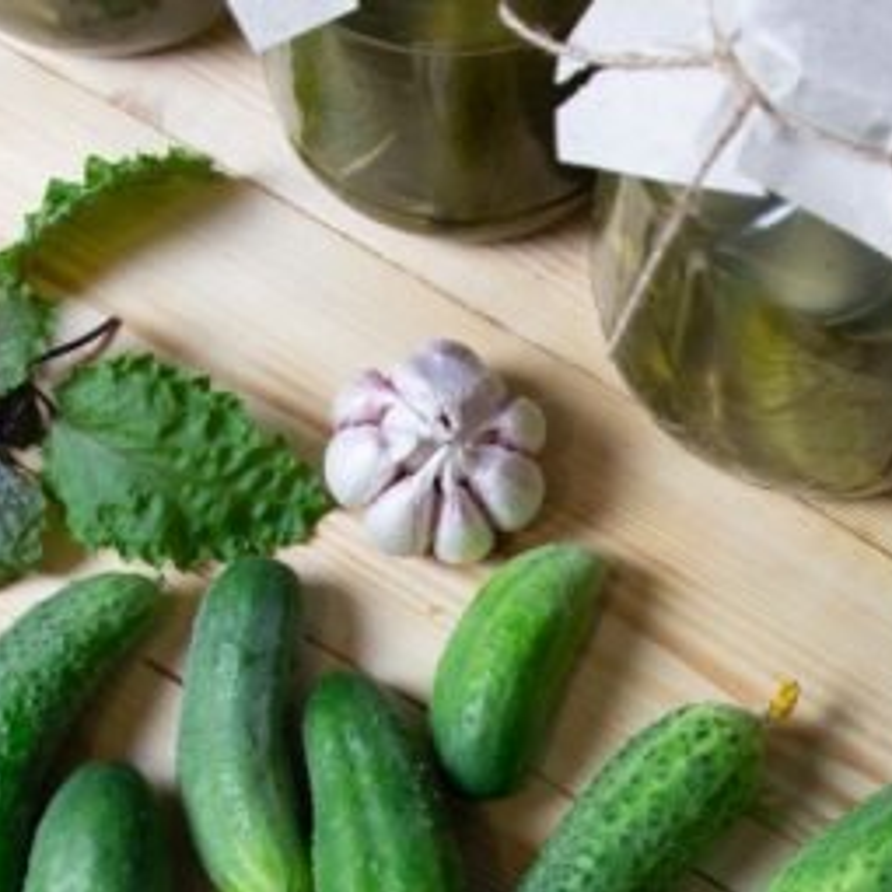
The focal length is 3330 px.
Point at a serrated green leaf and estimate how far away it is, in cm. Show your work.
Pixel: (173, 466)
Opposite edges: (54, 421), (316, 522)
Span in the image = √((316 - 54)² + (522 - 421)²) = 281 px
True span ≈ 7.4 cm
Distance from the camera = focal length · true span / span in the image = 3330 · 7.4 / 281 = 87.7 cm
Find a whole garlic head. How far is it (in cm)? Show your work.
Pixel: (435, 456)
Opposite edges: (337, 397), (536, 512)
Span in the image = √((536 - 337)² + (512 - 397)²) = 230 px
True span ≈ 6.1 cm
Distance from the camera = focal length · true span / span in the image = 3330 · 6.1 / 230 = 88.3 cm
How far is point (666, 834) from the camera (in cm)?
85.2
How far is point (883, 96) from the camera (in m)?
0.709
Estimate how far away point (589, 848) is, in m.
0.852
